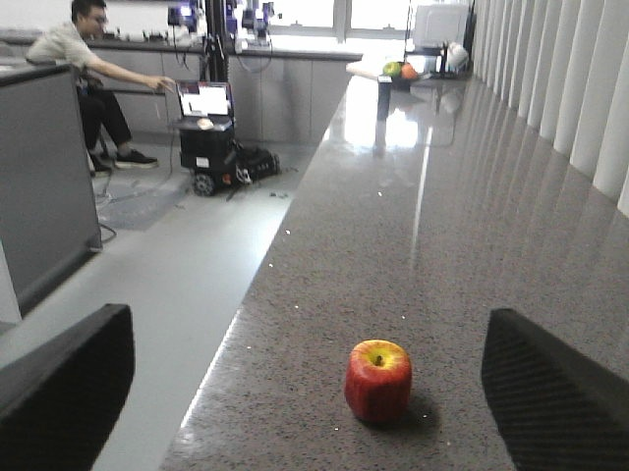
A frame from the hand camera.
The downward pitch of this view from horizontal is 26°.
